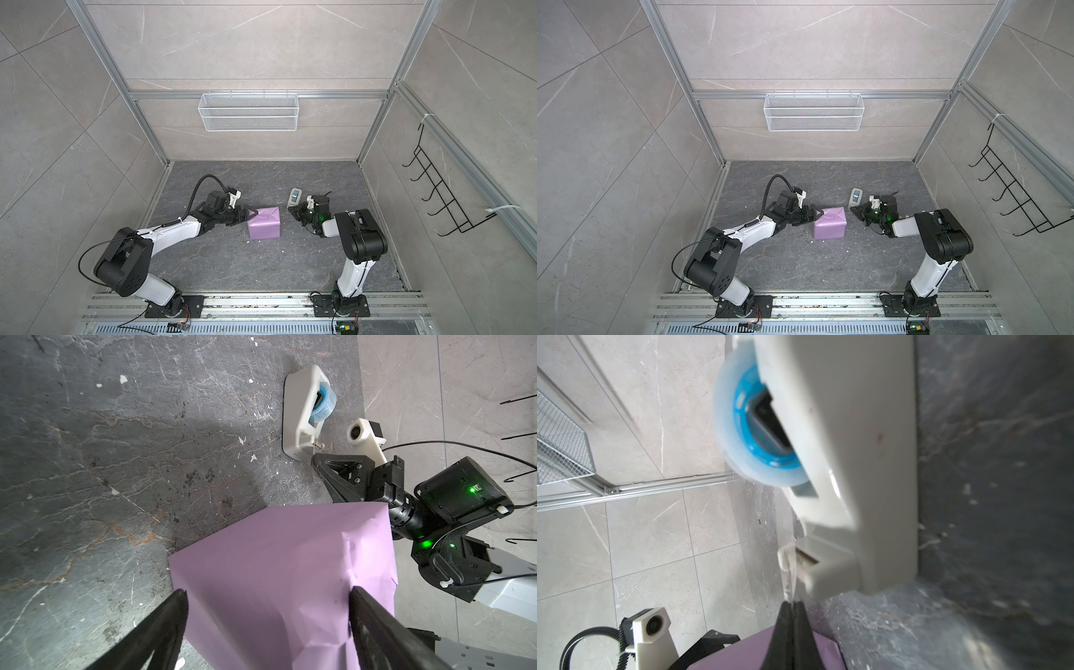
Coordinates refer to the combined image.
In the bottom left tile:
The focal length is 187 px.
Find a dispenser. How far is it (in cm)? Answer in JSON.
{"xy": [302, 416], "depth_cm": 25.5}
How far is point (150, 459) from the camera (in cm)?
14.8
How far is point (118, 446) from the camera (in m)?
0.134
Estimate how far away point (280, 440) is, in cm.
26.9
